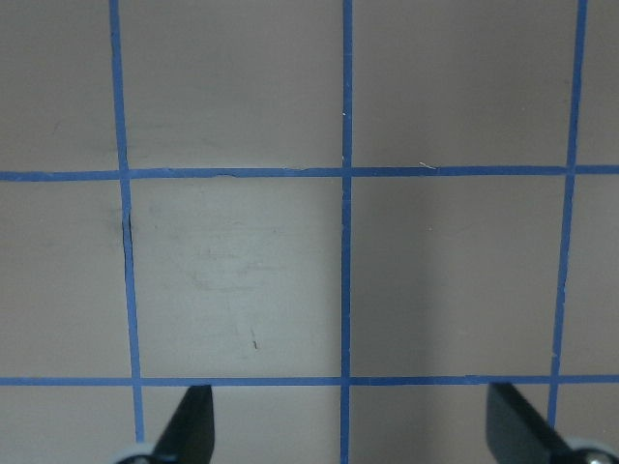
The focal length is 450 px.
Q: how far apart the point at x=21, y=317 and the point at x=190, y=185
Report lengths in inches.
A: 9.7 inches.
Q: Estimate how far from the lens the point at x=553, y=339 is. Report lengths in inches.
A: 19.9 inches.
Q: Tell me the distance between the camera and the point at x=46, y=240. Report lengths in inches.
A: 19.4 inches.
